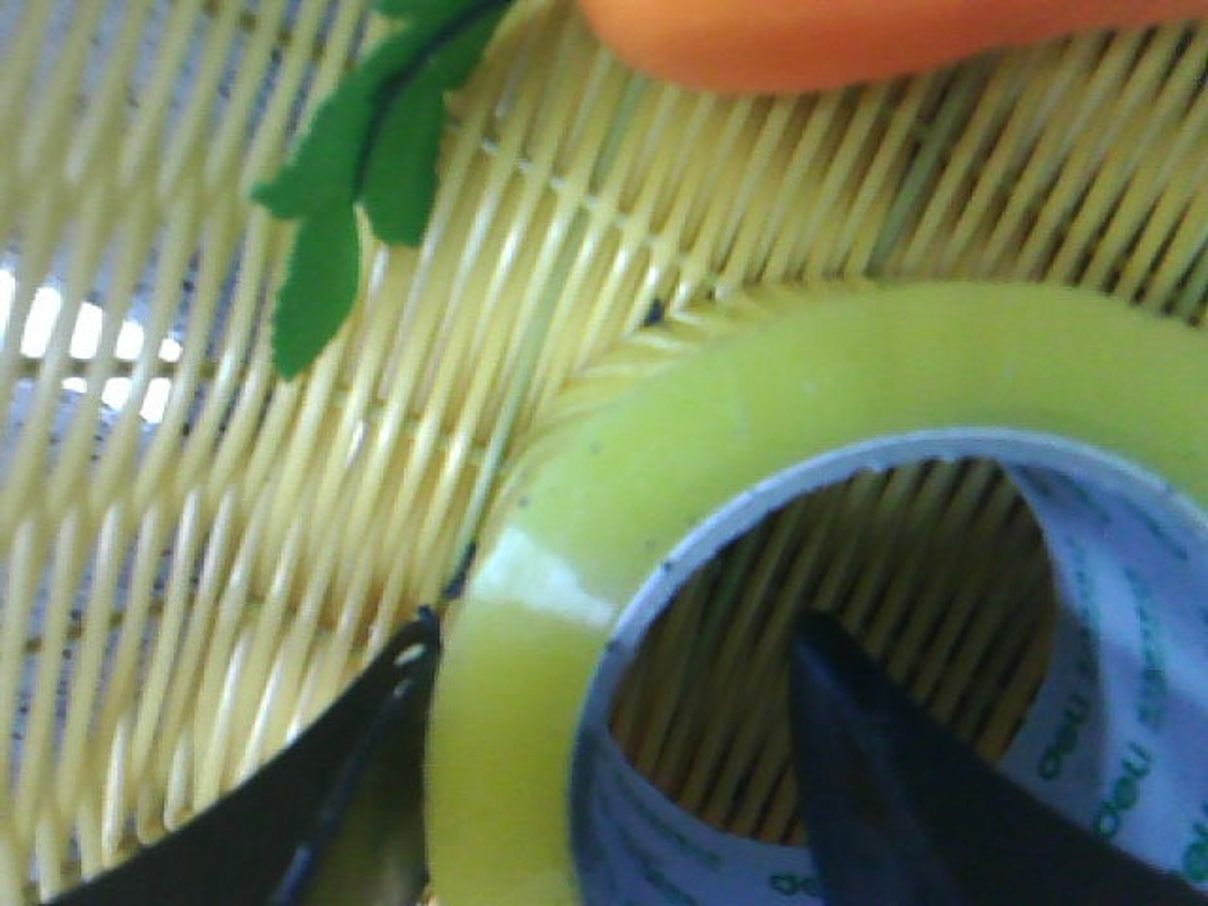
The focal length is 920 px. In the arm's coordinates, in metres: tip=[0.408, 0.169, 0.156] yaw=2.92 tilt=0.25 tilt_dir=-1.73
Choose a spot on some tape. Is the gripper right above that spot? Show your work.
Tape: at (737, 414)
Spot straight below the gripper: (616, 684)
Gap right in the picture ≈ 0.013 m
Gap up in the picture ≈ 0.036 m
Picture right, in the arm's axes = (cos(yaw), sin(yaw)) = (cos(2.92), sin(2.92)) = (-0.976, 0.220)
Picture up, in the arm's axes = (-sin(yaw), cos(yaw)) = (-0.220, -0.976)
Move = gap right × picture right + gap up × picture up = 0.013 × (-0.976, 0.220) + 0.036 × (-0.220, -0.976) = (-0.021, -0.032) m
New position = tip + move = (0.408, 0.169) + (-0.021, -0.032) = (0.387, 0.137) m
Distance to move = √((-0.021)² + (-0.032)²) = 0.038 m
Lined up (within 0.02 m)? 0.038 ≥ 0.02, so no
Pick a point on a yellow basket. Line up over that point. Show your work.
Yellow basket: at (223, 529)
Spot straight below the gripper: (616, 684)
Gap right in the picture ≈ -0.058 m
Gap up in the picture ≈ 0.017 m
Picture right, in the arm's axes = (cos(yaw), sin(yaw)) = (cos(2.92), sin(2.92)) = (-0.976, 0.220)
Picture up, in the arm's axes = (-sin(yaw), cos(yaw)) = (-0.220, -0.976)
Move = gap right × picture right + gap up × picture up = -0.058 × (-0.976, 0.220) + 0.017 × (-0.220, -0.976) = (0.053, -0.029) m
New position = tip + move = (0.408, 0.169) + (0.053, -0.029) = (0.461, 0.140) m
Distance to move = √(0.053² + (-0.029)²) = 0.060 m
Lined up already (within 0.02 m)? 0.060 ≥ 0.02, so no
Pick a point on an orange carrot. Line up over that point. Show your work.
Orange carrot: at (720, 46)
Spot straight below the gripper: (616, 684)
Gap right in the picture ≈ 0.015 m
Gap up in the picture ≈ 0.076 m
Picture right, in the arm's axes = (cos(yaw), sin(yaw)) = (cos(2.92), sin(2.92)) = (-0.976, 0.220)
Picture up, in the arm's axes = (-sin(yaw), cos(yaw)) = (-0.220, -0.976)
Move = gap right × picture right + gap up × picture up = 0.015 × (-0.976, 0.220) + 0.076 × (-0.220, -0.976) = (-0.031, -0.071) m
New position = tip + move = (0.408, 0.169) + (-0.031, -0.071) = (0.377, 0.098) m
Distance to move = √((-0.031)² + (-0.071)²) = 0.077 m
Lined up already (within 0.02 m)? 0.077 ≥ 0.02, so no
